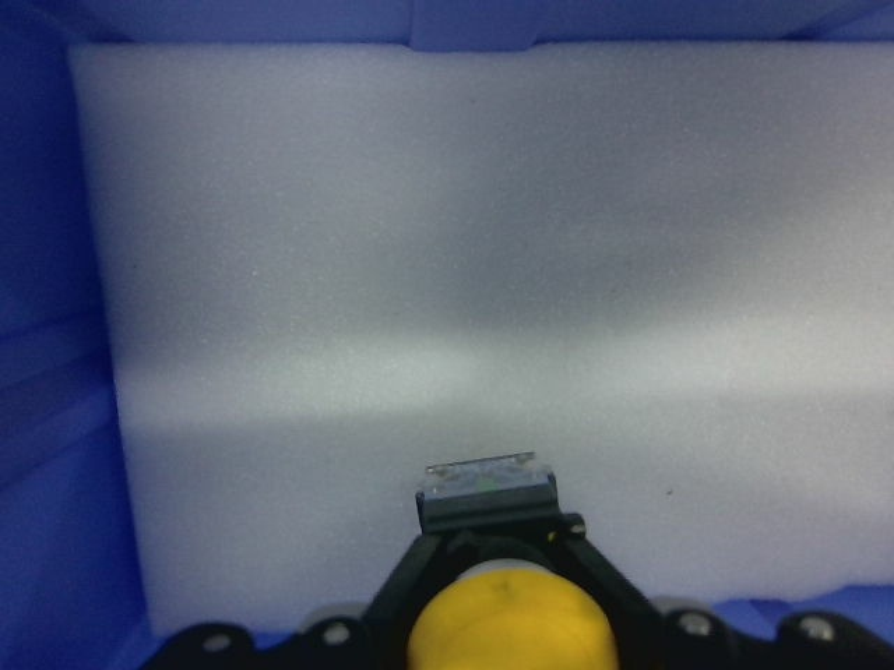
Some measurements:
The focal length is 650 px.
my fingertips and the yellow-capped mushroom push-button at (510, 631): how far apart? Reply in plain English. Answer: From the end effector fingertips to the yellow-capped mushroom push-button at (510, 631) it is 47 mm.
